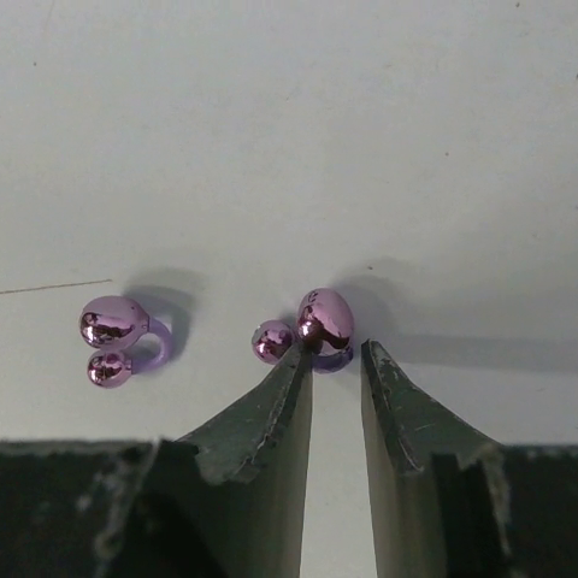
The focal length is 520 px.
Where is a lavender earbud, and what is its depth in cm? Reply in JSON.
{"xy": [275, 336], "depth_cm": 14.9}
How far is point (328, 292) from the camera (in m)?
0.14
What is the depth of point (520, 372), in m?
0.15
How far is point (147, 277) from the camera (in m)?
0.15
